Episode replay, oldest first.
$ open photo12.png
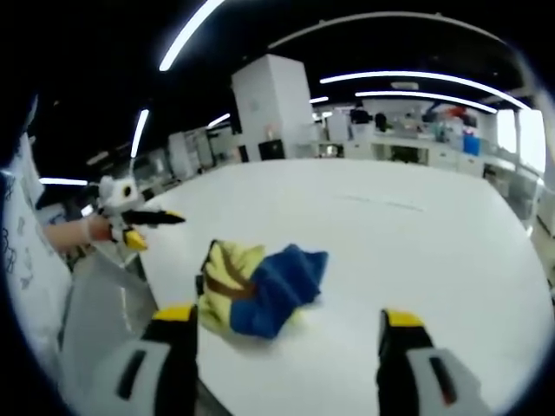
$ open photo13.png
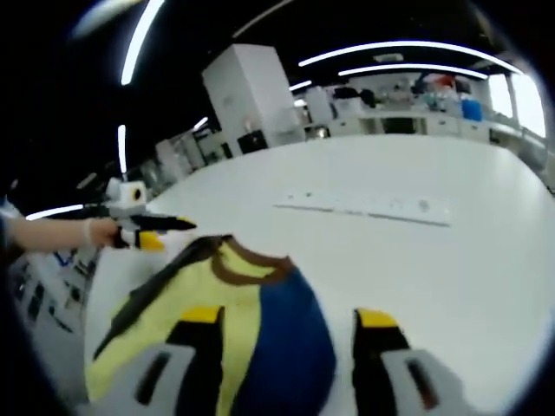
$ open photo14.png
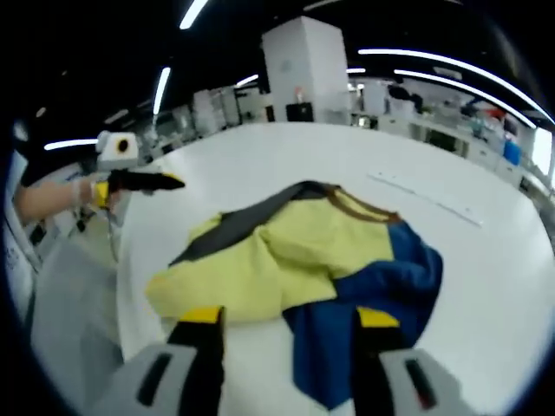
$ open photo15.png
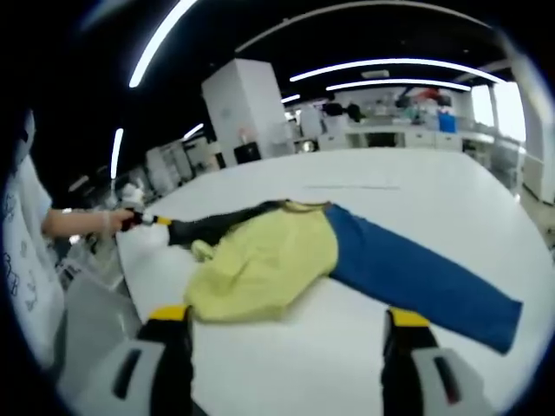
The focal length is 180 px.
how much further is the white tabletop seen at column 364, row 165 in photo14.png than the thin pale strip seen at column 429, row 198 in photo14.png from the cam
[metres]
Estimated 0.15 m.
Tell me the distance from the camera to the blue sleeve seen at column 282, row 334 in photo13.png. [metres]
0.13 m or so.
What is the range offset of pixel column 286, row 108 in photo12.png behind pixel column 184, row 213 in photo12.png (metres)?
It's 1.88 m deeper.
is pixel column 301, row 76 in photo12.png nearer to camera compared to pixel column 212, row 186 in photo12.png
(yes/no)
no
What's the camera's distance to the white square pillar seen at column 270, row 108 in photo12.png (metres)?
2.56 m or so.
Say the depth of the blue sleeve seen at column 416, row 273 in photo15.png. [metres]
0.20 m or so.
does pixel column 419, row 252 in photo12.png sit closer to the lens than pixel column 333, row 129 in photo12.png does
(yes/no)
yes
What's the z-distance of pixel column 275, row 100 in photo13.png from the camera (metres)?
2.46 m.
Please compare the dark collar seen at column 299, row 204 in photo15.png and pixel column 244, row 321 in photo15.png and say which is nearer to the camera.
Looks like pixel column 244, row 321 in photo15.png.
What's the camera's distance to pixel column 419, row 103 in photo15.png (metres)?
It's about 3.60 m away.
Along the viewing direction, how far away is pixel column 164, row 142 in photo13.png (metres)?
Approximately 4.39 m.
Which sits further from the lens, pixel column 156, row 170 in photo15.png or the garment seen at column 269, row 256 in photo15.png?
That's pixel column 156, row 170 in photo15.png.
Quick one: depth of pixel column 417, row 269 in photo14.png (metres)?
Depth: 0.15 m.
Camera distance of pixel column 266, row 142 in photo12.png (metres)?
Roughly 2.70 m from the viewpoint.
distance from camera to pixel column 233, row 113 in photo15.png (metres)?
It's roughly 2.61 m from the lens.
